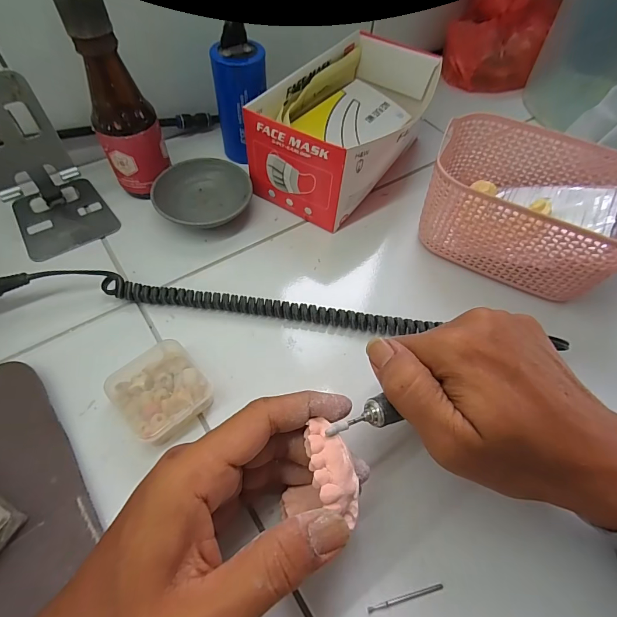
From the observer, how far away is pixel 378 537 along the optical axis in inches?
8.67

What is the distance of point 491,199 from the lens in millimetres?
269

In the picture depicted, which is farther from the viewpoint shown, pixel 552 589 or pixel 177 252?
pixel 177 252

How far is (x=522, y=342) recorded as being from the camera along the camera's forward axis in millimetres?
195

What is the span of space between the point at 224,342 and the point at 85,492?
12.6 centimetres

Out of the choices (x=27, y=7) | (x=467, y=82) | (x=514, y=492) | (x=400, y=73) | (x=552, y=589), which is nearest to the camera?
(x=514, y=492)

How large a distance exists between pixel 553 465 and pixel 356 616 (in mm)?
134

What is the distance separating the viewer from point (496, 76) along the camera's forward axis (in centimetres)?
49.9

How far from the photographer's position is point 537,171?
1.129 ft

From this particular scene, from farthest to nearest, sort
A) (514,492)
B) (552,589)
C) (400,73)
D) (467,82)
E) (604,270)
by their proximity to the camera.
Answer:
1. (467,82)
2. (400,73)
3. (604,270)
4. (552,589)
5. (514,492)

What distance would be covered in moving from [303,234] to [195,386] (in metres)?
0.175

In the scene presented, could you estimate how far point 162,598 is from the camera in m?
0.138

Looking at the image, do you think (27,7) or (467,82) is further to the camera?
(467,82)

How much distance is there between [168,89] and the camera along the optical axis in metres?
0.429

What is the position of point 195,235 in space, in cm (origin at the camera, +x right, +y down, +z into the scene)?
(-10.6, -6.8, 34.1)

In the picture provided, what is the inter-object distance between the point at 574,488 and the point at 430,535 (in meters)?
0.090

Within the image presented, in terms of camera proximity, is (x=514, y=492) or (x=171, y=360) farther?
(x=171, y=360)

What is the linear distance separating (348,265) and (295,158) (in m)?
0.102

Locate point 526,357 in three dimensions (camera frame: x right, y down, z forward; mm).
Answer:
(113, 25, 189)

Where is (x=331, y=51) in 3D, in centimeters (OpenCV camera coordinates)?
(2.4, -26.9, 38.1)

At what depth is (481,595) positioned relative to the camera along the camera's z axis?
21.0cm

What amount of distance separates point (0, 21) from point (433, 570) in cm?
49.3

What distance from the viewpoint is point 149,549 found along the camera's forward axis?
143 mm
